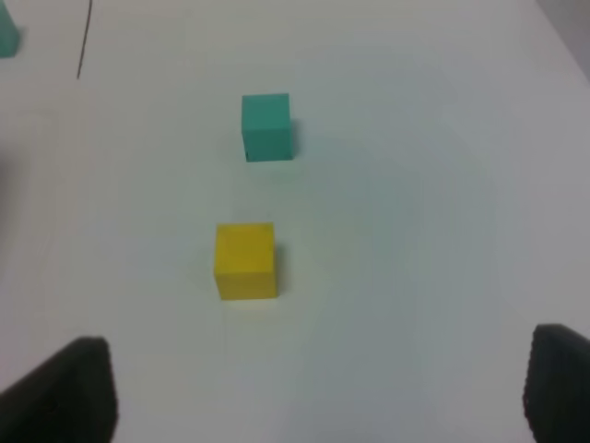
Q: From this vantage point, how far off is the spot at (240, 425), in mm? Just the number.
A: 338
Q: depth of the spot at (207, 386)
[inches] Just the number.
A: 13.9
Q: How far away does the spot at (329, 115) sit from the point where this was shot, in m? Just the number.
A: 0.504
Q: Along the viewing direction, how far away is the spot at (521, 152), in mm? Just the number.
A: 473
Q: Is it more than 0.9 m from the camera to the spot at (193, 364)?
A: No.
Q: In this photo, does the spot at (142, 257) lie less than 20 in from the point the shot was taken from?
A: Yes.
